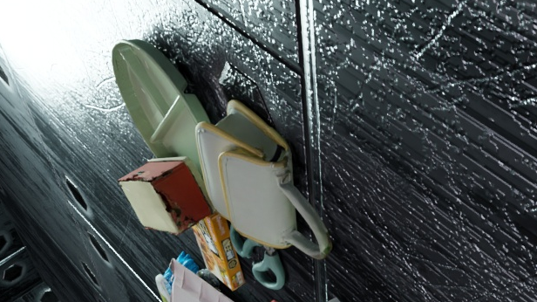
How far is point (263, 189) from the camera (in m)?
0.862
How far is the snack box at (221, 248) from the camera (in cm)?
118.9
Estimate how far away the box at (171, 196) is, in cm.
109.1
